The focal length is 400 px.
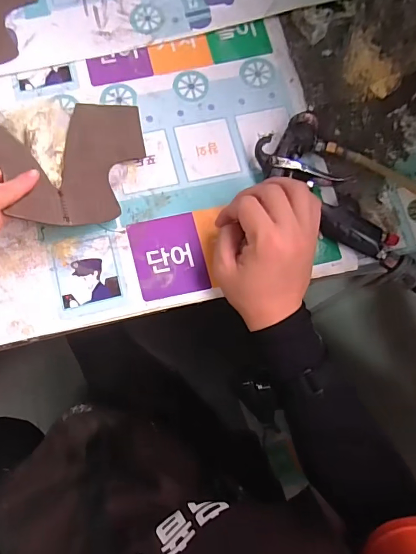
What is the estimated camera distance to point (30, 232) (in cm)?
40.4

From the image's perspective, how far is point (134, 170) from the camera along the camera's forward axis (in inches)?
17.42

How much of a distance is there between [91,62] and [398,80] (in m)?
0.321

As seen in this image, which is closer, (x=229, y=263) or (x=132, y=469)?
(x=229, y=263)

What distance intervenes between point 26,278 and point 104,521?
292 millimetres

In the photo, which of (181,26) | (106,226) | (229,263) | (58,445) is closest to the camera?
(229,263)

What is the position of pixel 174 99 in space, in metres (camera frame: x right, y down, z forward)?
(-0.043, -0.193, 0.480)

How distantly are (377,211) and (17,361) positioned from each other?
0.899 meters

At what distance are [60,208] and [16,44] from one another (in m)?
0.225

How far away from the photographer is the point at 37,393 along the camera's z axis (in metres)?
0.992

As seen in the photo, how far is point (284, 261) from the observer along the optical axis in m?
0.369

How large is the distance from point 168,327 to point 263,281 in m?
0.395

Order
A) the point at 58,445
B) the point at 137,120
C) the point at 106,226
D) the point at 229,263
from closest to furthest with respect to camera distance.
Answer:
the point at 229,263, the point at 106,226, the point at 137,120, the point at 58,445

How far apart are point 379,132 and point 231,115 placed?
0.531ft

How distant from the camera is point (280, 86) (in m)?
0.504

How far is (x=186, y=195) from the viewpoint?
445mm

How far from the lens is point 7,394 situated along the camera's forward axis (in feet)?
3.218

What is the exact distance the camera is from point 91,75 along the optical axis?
47.5 centimetres

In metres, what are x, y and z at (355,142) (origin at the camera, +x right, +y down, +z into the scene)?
(0.155, -0.141, 0.489)

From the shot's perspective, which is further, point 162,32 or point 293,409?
point 162,32

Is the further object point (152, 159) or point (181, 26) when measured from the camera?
point (181, 26)

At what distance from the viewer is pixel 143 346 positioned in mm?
756

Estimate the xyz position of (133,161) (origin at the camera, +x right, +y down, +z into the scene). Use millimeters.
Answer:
(-83, -120, 444)
